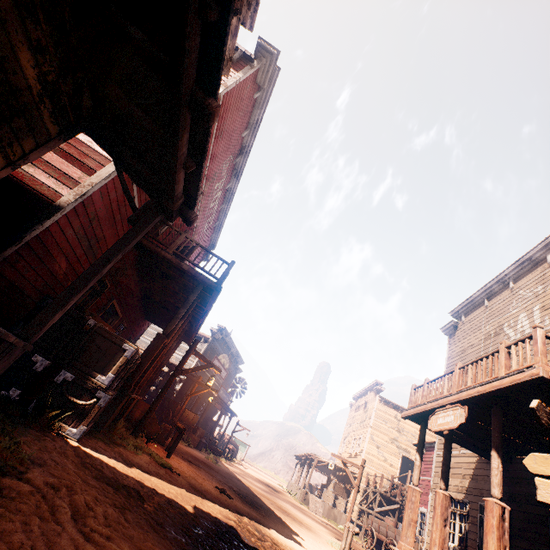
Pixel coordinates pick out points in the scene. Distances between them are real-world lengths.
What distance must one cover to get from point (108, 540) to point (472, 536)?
40.5 ft

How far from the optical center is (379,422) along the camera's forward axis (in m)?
26.6

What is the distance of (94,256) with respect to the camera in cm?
750

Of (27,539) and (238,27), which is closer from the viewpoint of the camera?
(27,539)

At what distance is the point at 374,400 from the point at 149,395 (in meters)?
21.4

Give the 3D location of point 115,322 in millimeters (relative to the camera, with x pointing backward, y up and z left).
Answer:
(-12125, -2103, 7029)

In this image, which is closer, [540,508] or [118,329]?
[540,508]

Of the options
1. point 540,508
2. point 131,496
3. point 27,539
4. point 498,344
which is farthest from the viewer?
point 498,344

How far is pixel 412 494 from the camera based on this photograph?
8586mm

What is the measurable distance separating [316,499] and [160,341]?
23336 millimetres

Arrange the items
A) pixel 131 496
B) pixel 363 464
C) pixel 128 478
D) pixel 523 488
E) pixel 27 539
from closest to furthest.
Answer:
pixel 27 539 < pixel 131 496 < pixel 128 478 < pixel 523 488 < pixel 363 464

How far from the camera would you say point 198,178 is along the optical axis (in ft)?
12.7

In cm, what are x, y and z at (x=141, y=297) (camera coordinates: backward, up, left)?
(-1378, -114, 670)

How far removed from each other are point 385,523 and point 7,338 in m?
21.2

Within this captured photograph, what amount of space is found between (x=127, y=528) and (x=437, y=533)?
782 centimetres

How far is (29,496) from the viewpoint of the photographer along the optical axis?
251cm

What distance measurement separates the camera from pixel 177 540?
11.1 feet

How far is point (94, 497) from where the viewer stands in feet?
10.7

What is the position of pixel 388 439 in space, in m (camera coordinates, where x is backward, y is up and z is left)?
(-25.81, -15.45, -10.61)

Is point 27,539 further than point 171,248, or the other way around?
point 171,248

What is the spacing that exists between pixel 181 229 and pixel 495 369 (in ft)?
41.2

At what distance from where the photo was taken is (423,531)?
16.2 meters

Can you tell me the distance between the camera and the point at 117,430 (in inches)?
286
